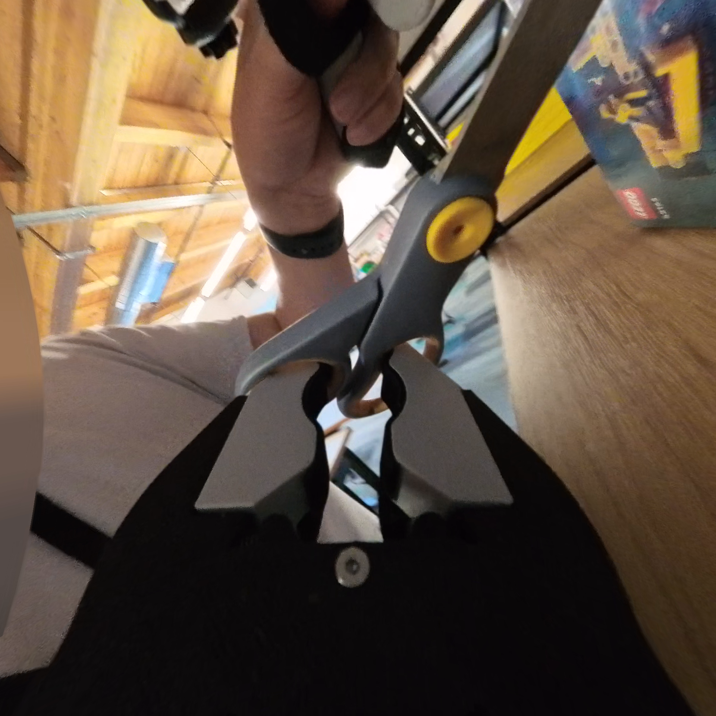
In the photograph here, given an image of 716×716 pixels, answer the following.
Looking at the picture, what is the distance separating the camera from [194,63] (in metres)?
2.559

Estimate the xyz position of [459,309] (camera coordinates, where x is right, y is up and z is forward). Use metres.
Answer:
(1.370, 0.654, 4.035)

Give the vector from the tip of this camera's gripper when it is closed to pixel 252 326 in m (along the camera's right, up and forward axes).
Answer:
(-0.123, 0.024, 0.201)

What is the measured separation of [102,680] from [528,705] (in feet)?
0.179

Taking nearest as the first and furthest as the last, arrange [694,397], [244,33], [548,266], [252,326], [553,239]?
[694,397], [244,33], [548,266], [553,239], [252,326]

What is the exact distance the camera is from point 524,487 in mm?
67

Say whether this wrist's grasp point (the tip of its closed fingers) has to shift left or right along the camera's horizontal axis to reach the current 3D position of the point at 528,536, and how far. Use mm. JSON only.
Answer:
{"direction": "right", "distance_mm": 34}

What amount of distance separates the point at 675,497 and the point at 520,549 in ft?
0.184

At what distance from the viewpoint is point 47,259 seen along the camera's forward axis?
7.652 feet

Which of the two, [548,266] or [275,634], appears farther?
[548,266]

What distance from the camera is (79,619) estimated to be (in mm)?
48

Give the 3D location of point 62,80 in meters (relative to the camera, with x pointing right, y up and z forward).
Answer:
(-1.550, 1.454, 1.573)

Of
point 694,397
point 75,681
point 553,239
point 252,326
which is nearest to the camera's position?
point 75,681

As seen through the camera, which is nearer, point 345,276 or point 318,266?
point 318,266

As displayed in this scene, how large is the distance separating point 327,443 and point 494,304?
8.440 ft

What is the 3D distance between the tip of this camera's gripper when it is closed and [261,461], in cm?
9.2

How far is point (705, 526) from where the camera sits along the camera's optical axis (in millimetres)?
70

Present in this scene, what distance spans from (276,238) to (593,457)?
0.216 metres

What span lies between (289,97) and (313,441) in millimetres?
141

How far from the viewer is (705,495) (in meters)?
0.074

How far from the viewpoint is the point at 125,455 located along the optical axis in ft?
0.760

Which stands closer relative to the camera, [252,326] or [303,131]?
[303,131]

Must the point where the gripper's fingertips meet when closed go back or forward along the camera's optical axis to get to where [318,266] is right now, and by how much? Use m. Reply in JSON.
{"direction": "forward", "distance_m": 0.094}

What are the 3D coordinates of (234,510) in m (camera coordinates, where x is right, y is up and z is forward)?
(-0.026, -0.032, 0.063)

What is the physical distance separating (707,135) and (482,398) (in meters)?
2.285

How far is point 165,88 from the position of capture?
254.2 cm

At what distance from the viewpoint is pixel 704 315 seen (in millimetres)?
109
